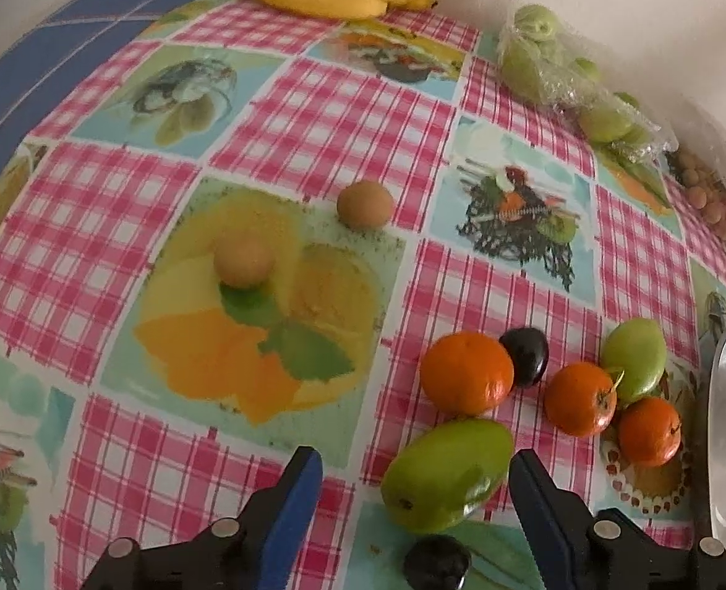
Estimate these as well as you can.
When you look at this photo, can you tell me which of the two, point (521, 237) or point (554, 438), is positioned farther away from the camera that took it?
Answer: Point (521, 237)
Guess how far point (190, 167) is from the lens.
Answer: Around 186 mm
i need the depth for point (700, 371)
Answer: Around 208 mm
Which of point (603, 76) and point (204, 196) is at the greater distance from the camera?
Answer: Point (603, 76)
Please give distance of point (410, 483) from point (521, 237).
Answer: Around 158 mm
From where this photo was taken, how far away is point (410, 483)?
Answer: Around 116 mm
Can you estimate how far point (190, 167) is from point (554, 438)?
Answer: Around 240 mm
